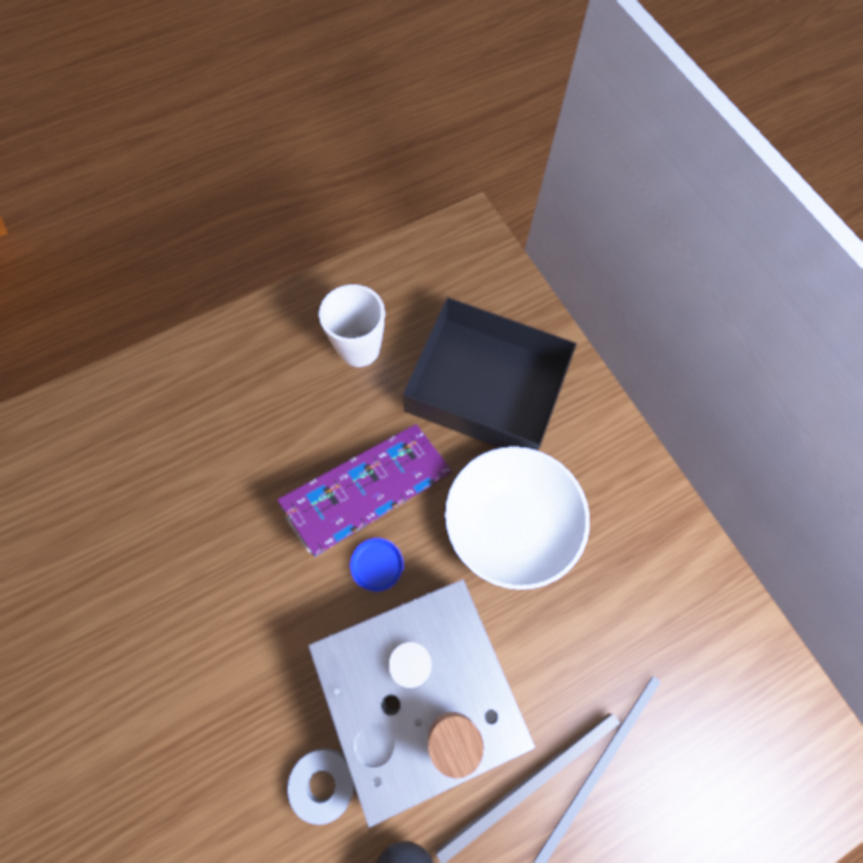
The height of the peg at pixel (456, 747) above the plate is 6 cm.
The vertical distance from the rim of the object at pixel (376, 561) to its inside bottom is 1 cm.
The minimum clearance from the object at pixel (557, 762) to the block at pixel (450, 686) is 3 cm.
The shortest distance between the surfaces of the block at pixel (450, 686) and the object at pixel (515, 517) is 2 cm.
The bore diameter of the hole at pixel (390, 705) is 2 cm.
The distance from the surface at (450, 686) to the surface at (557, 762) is 16 cm.
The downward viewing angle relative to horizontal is 70°.
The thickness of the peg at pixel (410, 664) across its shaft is 4 cm.
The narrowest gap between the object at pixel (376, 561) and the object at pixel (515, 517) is 7 cm.
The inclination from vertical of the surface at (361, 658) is 90°.
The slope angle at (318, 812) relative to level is 0°.
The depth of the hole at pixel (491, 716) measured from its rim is 2 cm.
